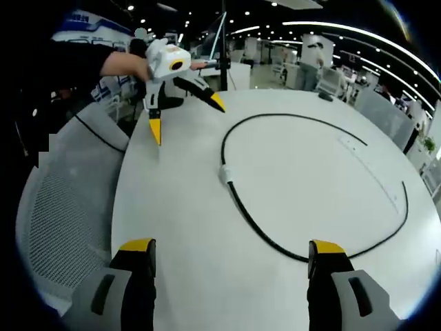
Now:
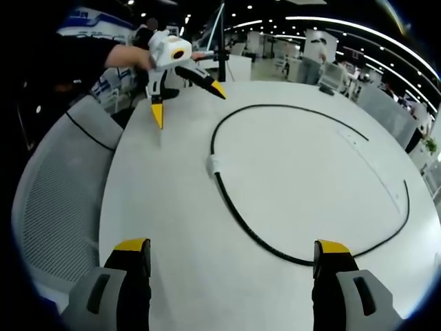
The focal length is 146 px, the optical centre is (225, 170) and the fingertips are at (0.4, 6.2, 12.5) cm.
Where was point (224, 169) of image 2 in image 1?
[236, 178]
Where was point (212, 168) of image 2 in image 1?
[225, 177]
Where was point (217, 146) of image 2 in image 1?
[227, 156]
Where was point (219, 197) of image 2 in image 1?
[232, 204]
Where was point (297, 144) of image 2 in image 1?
[299, 152]
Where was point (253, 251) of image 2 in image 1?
[261, 251]
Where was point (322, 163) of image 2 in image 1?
[322, 169]
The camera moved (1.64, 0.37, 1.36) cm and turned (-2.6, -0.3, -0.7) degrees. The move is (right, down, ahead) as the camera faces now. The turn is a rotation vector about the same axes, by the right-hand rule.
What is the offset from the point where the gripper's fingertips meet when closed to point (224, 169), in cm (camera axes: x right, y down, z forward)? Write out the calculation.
In image 1: (236, 178)
Lens distortion: too large to triangulate
Depth ≈ 22.9 cm
Right of the camera ≈ -0.1 cm
Down from the camera ≈ -0.3 cm
Offset = (right, down, depth) - fingertips = (-0.1, -0.3, 22.9) - (0.4, 6.2, 12.5) = (-0.5, -6.5, 10.4) cm
Would closing now pinch that exact spot? no
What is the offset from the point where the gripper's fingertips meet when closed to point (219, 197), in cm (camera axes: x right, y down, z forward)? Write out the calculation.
In image 1: (232, 204)
Lens distortion: too large to triangulate
Depth ≈ 19.5 cm
Right of the camera = (x - centre x) · depth / focal length = (219 - 225) · 19.5 / 146 = -0.8 cm
Down from the camera = (y - centre y) · depth / focal length = (197 - 170) · 19.5 / 146 = 3.6 cm
Offset = (right, down, depth) - fingertips = (-0.8, 3.6, 19.5) - (0.4, 6.2, 12.5) = (-1.2, -2.6, 7.0) cm
Would closing now pinch that exact spot? no
